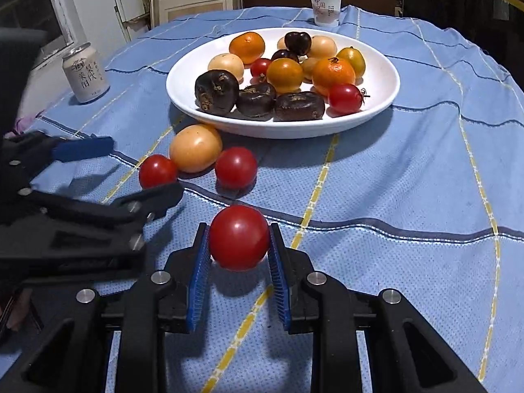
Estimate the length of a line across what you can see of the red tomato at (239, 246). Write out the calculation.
Real size ≈ 3.2 cm
Edges: (239, 205), (239, 271)
Apparent size = 271 − 205 = 66 px
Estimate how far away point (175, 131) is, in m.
0.248
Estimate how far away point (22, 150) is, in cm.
12.8
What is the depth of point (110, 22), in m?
1.202
